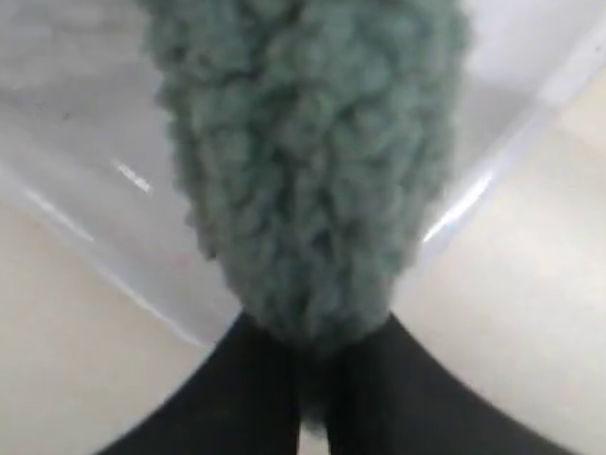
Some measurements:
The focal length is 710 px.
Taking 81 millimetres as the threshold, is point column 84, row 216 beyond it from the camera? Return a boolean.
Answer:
true
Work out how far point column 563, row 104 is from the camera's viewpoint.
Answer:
~174 millimetres
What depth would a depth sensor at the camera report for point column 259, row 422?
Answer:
~73 millimetres
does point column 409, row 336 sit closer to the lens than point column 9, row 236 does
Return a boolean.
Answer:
true
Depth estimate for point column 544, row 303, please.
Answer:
~177 millimetres
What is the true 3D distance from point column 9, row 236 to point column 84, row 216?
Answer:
~18 millimetres
